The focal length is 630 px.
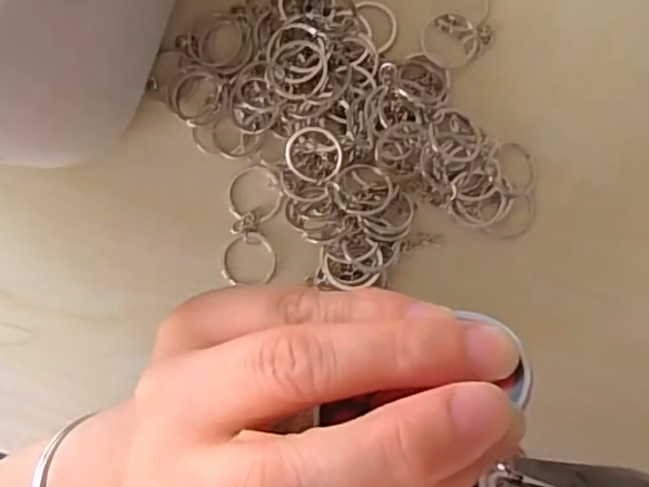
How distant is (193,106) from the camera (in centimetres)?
27.7

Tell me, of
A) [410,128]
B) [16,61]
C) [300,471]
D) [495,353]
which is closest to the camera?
[300,471]

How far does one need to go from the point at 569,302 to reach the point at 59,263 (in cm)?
22.3

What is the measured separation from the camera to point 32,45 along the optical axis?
0.540ft

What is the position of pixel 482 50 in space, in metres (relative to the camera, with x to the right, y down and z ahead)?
(0.068, -0.083, 0.271)

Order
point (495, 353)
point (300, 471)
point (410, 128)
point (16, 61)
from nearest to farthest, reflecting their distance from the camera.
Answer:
point (300, 471) → point (495, 353) → point (16, 61) → point (410, 128)

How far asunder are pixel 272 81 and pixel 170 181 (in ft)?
0.208

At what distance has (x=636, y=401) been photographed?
26.4 centimetres

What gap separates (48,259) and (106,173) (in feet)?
0.155

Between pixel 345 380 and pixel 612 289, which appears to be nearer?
pixel 345 380

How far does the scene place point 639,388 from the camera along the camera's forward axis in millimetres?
265

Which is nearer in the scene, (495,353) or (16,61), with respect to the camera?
(495,353)

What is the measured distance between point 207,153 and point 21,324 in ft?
0.376

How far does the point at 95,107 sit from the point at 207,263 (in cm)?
8.6

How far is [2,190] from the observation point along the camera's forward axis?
0.921 feet

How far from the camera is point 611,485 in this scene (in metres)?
0.129

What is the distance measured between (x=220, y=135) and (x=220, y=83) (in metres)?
0.023

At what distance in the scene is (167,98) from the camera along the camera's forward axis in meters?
0.275

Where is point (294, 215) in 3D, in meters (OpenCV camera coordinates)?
(-0.013, -0.012, 0.272)

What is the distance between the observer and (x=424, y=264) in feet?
0.902

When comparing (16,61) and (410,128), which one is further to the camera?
(410,128)

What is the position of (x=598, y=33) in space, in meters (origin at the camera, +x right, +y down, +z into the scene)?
(0.119, -0.091, 0.274)

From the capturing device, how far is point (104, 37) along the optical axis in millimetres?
201
